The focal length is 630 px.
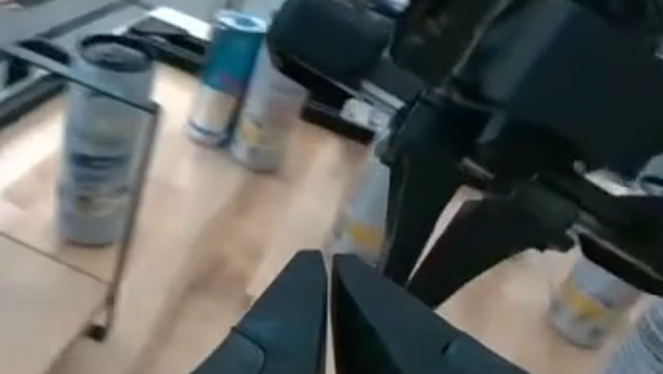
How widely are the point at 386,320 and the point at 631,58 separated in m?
0.125

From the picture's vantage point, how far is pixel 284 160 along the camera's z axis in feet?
2.193

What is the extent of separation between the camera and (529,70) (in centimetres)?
17.5

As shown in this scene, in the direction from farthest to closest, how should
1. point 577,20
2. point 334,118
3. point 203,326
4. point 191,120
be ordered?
point 334,118, point 191,120, point 203,326, point 577,20

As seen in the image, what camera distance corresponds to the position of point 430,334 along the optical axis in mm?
75

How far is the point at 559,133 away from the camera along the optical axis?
0.178m

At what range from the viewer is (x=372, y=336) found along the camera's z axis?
0.077 m

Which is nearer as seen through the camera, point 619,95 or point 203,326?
point 619,95

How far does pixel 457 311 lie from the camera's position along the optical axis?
1.854 ft

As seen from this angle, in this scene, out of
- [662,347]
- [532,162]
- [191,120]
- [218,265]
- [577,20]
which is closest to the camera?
[577,20]

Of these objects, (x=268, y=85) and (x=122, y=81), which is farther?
(x=268, y=85)

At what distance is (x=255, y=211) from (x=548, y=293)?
298 millimetres

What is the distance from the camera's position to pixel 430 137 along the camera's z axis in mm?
221

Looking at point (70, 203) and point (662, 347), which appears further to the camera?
point (70, 203)

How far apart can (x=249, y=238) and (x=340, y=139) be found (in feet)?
0.795

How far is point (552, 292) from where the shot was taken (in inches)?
25.17

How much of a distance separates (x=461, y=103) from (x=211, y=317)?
0.991 feet

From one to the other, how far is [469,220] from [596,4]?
85 millimetres

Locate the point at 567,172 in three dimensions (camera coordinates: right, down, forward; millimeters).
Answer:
(81, -5, 225)

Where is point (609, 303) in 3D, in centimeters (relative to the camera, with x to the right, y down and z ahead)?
(23.7, 10.0, 56.1)

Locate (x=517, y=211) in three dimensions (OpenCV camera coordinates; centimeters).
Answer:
(6.3, 0.8, 22.0)

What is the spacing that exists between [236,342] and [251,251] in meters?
0.468

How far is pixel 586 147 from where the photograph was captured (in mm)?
177
